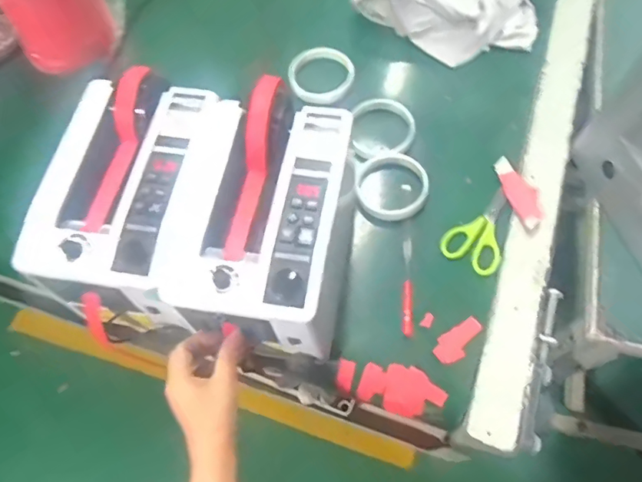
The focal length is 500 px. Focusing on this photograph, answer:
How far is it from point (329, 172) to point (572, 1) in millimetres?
507

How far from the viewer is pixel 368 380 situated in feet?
1.685

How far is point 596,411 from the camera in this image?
108.5 cm

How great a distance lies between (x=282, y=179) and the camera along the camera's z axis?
448 mm

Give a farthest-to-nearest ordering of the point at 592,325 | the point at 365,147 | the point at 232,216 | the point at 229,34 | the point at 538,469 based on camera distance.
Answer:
the point at 538,469
the point at 229,34
the point at 365,147
the point at 592,325
the point at 232,216

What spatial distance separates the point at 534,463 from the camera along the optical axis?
1.270 m

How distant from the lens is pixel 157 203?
1.441ft

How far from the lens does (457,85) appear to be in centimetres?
65.8

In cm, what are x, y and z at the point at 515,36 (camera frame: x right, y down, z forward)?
(26.4, -27.7, 68.0)

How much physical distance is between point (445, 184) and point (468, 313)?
158mm

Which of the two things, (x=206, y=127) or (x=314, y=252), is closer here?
(x=314, y=252)

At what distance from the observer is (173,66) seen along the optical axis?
0.886m

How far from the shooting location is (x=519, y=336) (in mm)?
513

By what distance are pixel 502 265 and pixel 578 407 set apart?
0.734 meters

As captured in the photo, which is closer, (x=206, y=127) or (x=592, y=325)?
(x=206, y=127)

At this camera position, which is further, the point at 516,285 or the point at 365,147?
the point at 365,147

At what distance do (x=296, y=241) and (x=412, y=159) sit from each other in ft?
0.779

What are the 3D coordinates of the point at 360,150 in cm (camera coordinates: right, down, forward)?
(4.9, -11.3, 62.5)

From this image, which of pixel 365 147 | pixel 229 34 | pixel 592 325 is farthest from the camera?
pixel 229 34

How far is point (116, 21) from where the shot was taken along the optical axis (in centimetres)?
73.4

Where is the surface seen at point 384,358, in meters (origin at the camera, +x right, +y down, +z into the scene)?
(0.065, 0.120, 0.514)

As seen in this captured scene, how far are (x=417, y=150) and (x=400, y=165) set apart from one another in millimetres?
42

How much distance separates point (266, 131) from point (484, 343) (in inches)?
11.92
